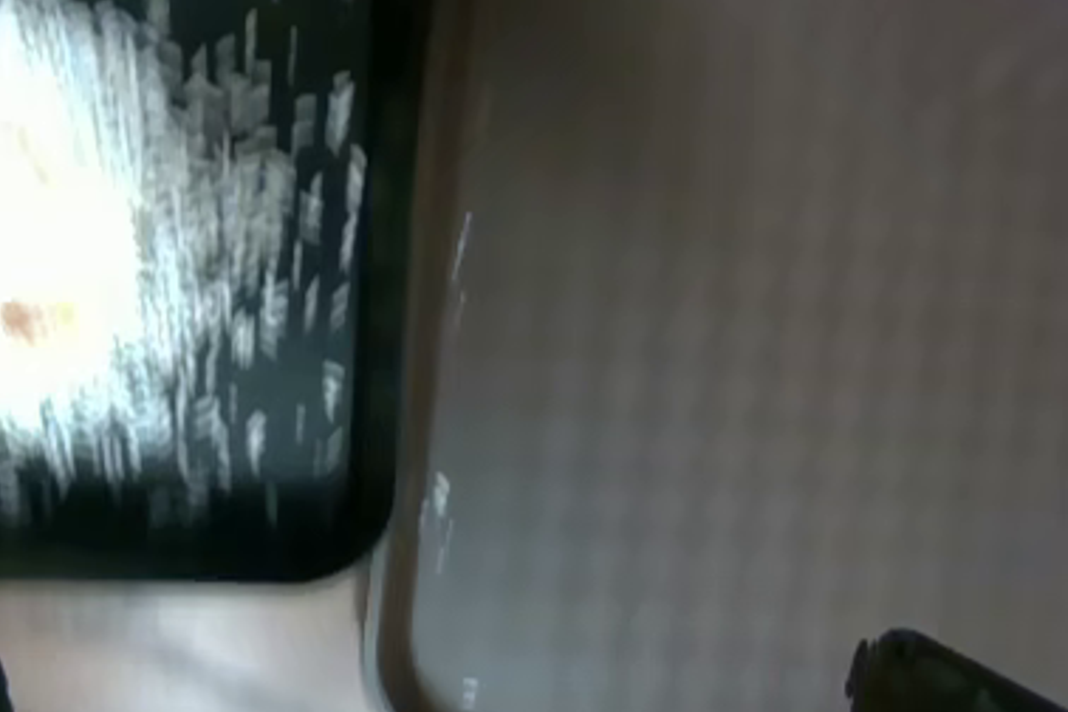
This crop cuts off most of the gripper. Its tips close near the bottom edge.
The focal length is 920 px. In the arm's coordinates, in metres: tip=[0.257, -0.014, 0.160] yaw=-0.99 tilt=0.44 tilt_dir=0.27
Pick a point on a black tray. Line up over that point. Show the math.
Black tray: pixel (281, 515)
Going straight down, the gripper lands at: (338, 456)
Gap right in the picture ≈ -0.016 m
Gap up in the picture ≈ -0.017 m
Picture right, in the arm's axes = (cos(yaw), sin(yaw)) = (cos(-0.99), sin(-0.99)) = (0.549, -0.836)
Picture up, in the arm's axes = (-sin(yaw), cos(yaw)) = (0.836, 0.549)
Move = gap right * picture right + gap up * picture up = -0.016 * (0.549, -0.836) + (-0.017) * (0.836, 0.549) = (-0.023, 0.004) m
Goal = tip + move = (0.257, -0.014) + (-0.023, 0.004) = (0.234, -0.010) m
Distance to move = sqrt((-0.023)^2 + 0.004^2) = 0.023 m
Lined up before moving (within 0.02 m)? 0.023 >= 0.02, so no
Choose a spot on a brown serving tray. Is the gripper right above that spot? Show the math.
Brown serving tray: pixel (843, 275)
Going straight down, the gripper lands at: (338, 456)
Gap right in the picture ≈ 0.150 m
Gap up in the picture ≈ 0.054 m
Picture right, in the arm's axes = (cos(yaw), sin(yaw)) = (cos(-0.99), sin(-0.99)) = (0.549, -0.836)
Picture up, in the arm's axes = (-sin(yaw), cos(yaw)) = (0.836, 0.549)
Move = gap right * picture right + gap up * picture up = 0.150 * (0.549, -0.836) + 0.054 * (0.836, 0.549) = (0.127, -0.096) m
Goal = tip + move = (0.257, -0.014) + (0.127, -0.096) = (0.384, -0.110) m
Distance to move = sqrt(0.127^2 + (-0.096)^2) = 0.159 m
Lined up (within 0.02 m)? 0.159 >= 0.02, so no
